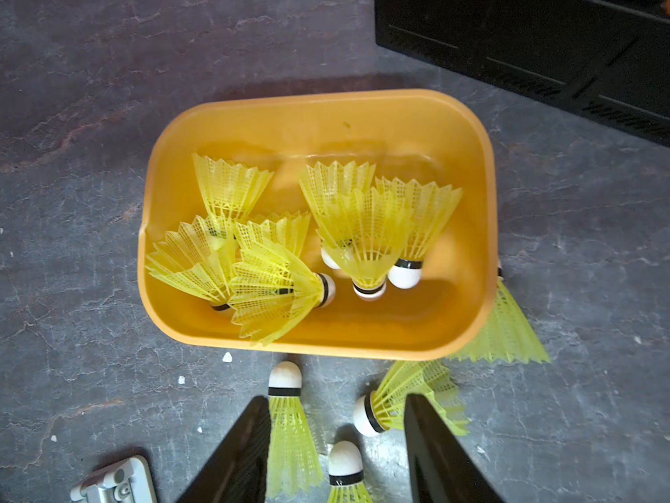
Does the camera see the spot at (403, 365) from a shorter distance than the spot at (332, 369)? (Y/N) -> Y.
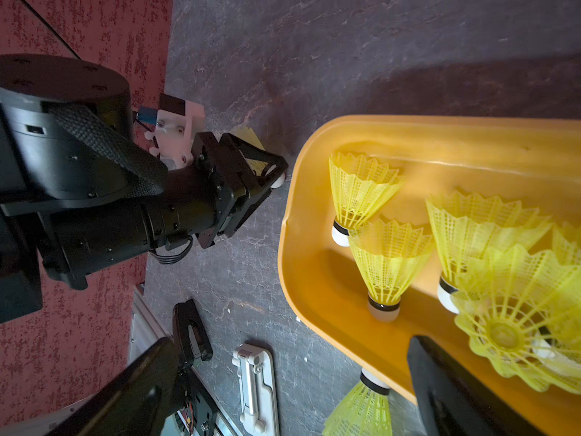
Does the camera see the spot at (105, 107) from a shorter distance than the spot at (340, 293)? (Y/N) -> Y.
